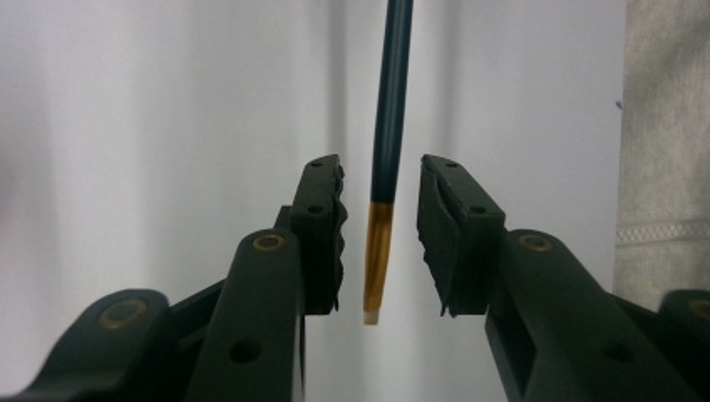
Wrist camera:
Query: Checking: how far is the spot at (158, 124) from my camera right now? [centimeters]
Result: 16.3 cm
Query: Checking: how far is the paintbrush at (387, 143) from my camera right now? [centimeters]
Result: 9.4 cm
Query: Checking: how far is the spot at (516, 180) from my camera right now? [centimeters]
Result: 16.4 cm
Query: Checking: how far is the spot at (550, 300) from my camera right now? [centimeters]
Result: 6.1 cm
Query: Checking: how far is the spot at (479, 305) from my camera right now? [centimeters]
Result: 8.7 cm
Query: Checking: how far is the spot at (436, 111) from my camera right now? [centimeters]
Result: 16.2 cm
